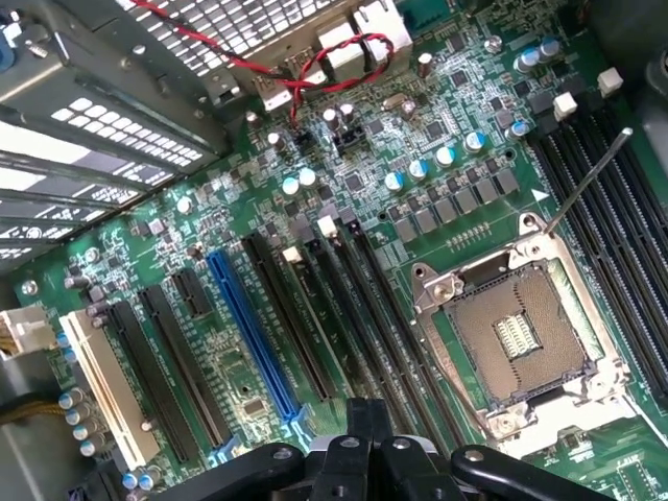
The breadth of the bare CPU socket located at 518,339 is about 5.0 cm.
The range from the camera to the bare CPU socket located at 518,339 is 19.7 cm.
